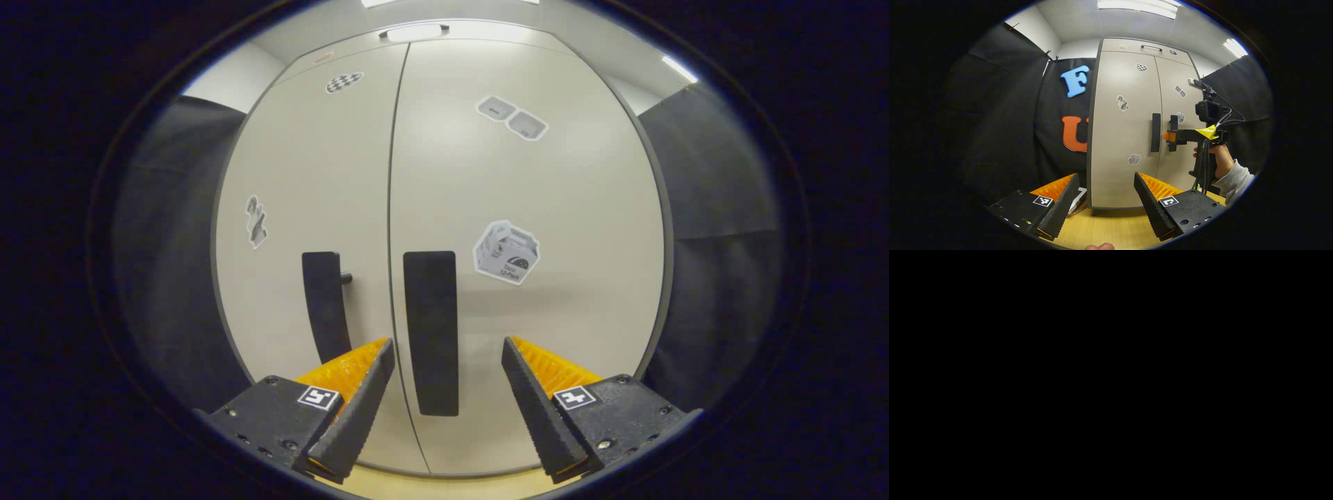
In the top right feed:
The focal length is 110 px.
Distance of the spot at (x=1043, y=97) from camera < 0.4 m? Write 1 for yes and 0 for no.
0
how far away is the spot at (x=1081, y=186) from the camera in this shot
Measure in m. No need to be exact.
It's roughly 0.78 m from the lens.
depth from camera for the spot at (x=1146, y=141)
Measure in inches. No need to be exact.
The camera is 15 in from the spot at (x=1146, y=141).
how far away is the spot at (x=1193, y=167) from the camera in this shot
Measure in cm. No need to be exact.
The depth is 36 cm.
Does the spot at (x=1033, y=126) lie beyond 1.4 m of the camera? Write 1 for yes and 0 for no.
0
